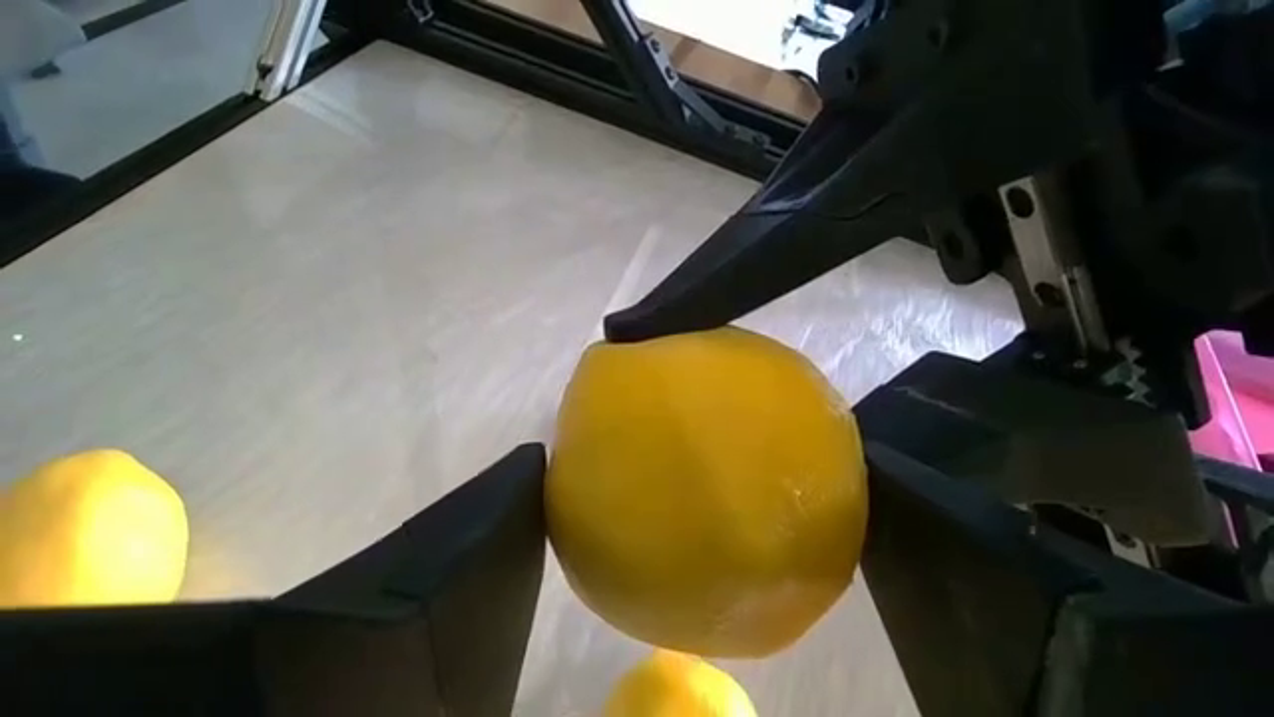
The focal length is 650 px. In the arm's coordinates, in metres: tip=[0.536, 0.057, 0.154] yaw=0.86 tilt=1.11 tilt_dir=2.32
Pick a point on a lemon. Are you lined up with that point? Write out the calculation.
Lemon: pixel (582, 508)
Going straight down, the gripper lands at: (711, 470)
Offset right in the picture ~ -0.022 m
Offset up in the picture ~ -0.013 m
Picture right, in the arm's axes = (cos(yaw), sin(yaw)) = (cos(0.86), sin(0.86)) = (0.652, 0.758)
Picture up, in the arm's axes = (-sin(yaw), cos(yaw)) = (-0.758, 0.652)
Move = offset right * picture right + offset up * picture up = -0.022 * (0.652, 0.758) + (-0.013) * (-0.758, 0.652) = (-0.004, -0.025) m
Goal = tip + move = (0.536, 0.057) + (-0.004, -0.025) = (0.532, 0.032) m
Distance to move = sqrt((-0.004)**2 + (-0.025)**2) = 0.025 m
Lined up (within 0.02 m)? 0.025 >= 0.02, so no
